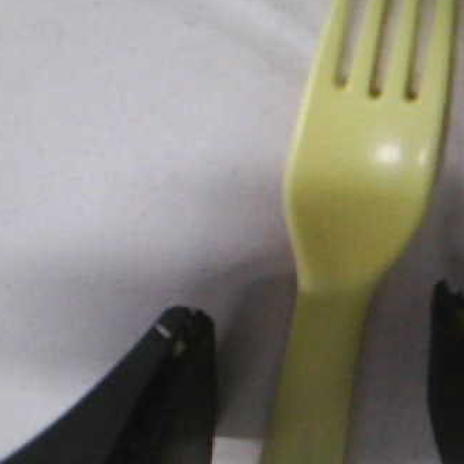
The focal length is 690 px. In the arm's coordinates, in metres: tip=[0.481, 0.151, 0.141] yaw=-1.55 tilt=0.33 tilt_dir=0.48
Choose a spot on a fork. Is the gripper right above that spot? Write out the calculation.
Fork: pixel (351, 238)
Where the gripper would land: (325, 349)
Gap right in the picture ≈ 0.005 m
Gap up in the picture ≈ 0.020 m
Picture right, in the arm's axes = (cos(yaw), sin(yaw)) = (cos(-1.55), sin(-1.55)) = (0.021, -1.000)
Picture up, in the arm's axes = (-sin(yaw), cos(yaw)) = (1.000, 0.021)
Move = gap right · picture right + gap up · picture up = 0.005 · (0.021, -1.000) + 0.020 · (1.000, 0.021) = (0.020, -0.005) m
Goal = tip + move = (0.481, 0.151) + (0.020, -0.005) = (0.501, 0.146) m
Distance to move = √(0.020² + (-0.005)²) = 0.021 m
Lined up (within 0.02 m)? 0.021 ≥ 0.02, so no
